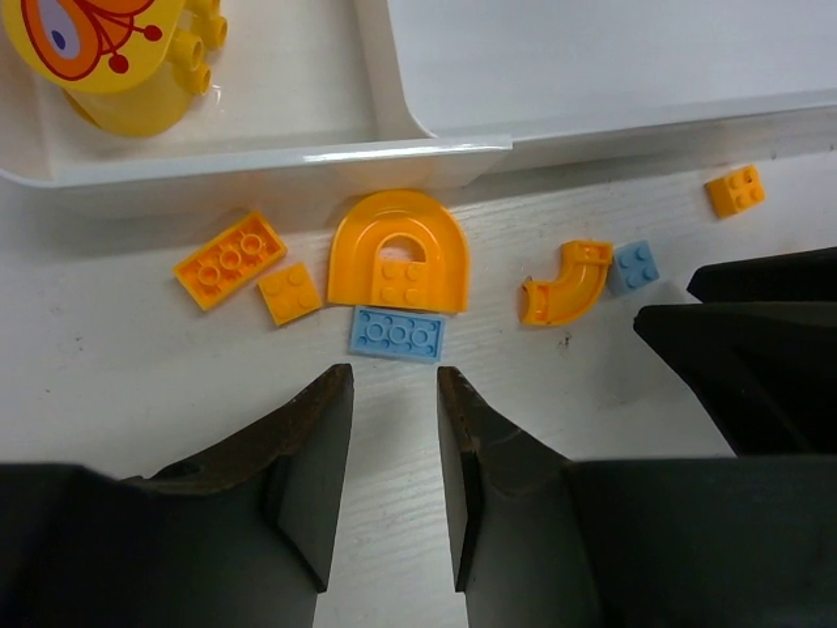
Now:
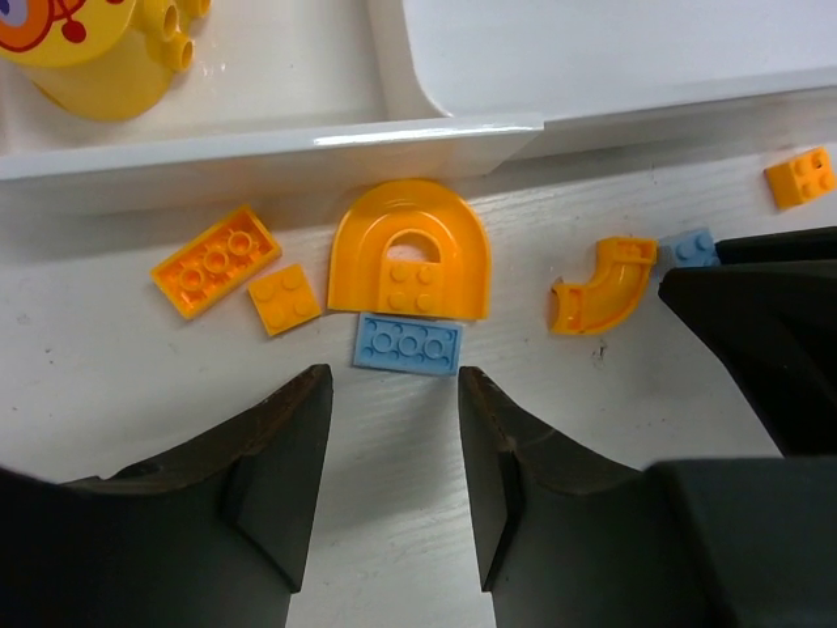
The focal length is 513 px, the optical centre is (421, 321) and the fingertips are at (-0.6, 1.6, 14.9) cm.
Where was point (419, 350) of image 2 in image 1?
[407, 339]
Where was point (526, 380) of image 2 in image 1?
[500, 367]
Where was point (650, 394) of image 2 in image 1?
[608, 380]
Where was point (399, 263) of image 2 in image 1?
[389, 262]
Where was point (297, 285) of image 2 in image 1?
[301, 281]
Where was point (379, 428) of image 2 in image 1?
[372, 408]
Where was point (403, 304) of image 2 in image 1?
[393, 298]
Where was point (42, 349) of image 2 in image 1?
[73, 338]
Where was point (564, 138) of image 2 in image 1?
[530, 155]
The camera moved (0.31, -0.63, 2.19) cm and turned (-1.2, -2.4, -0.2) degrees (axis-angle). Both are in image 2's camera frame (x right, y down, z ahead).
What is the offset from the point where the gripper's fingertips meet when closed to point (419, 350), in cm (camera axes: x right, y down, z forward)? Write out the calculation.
Same point in image 1: (407, 339)
Lens distortion: small
With the camera's turn undone = (407, 339) rotated by (1.2, 2.4, 0.2) degrees = (428, 328)
Parallax in y = 328 - 350 = -22 px
Pixels from centre = 328 - 321 = 7 px
Depth = (focal length · move down - pixels from centre · move ahead) / parallax = (513 · (-0.63) - 7 · 2.19) / (-22) = (-323.19 - 15.33) / (-22) = -338.52 / (-22) = 15.4 cm
Right of the camera = (x - centre x) · depth / focal length = (419 - 421) · 15.4 / 513 = -0.1 cm
Down from the camera = (y - centre y) · depth / focal length = (350 - 321) · 15.4 / 513 = 0.9 cm
Offset = (right, down, depth) - fingertips = (-0.1, 0.9, 15.4) - (-0.6, 1.6, 14.9) = (0.5, -0.7, 0.5) cm
Would closing now pinch that exact spot? maybe
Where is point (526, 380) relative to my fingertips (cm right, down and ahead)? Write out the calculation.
Same point in image 1: (500, 367)
Lens distortion: small
With the camera's turn undone = (500, 367) rotated by (1.2, 2.4, 0.2) degrees = (522, 357)
Parallax in y = 357 - 380 = -23 px
Pixels from centre = 357 - 321 = 36 px
Depth = (focal length · move down - pixels from centre · move ahead) / parallax = (513 · (-0.63) - 36 · 2.19) / (-23) = (-323.19 - 78.84) / (-23) = -402.03 / (-23) = 17.5 cm
Right of the camera = (x - centre x) · depth / focal length = (526 - 421) · 17.5 / 513 = 3.6 cm
Down from the camera = (y - centre y) · depth / focal length = (380 - 321) · 17.5 / 513 = 2.0 cm
Offset = (right, down, depth) - fingertips = (3.6, 2.0, 17.5) - (-0.6, 1.6, 14.9) = (4.2, 0.4, 2.6) cm
Would closing now pinch that exact spot? no
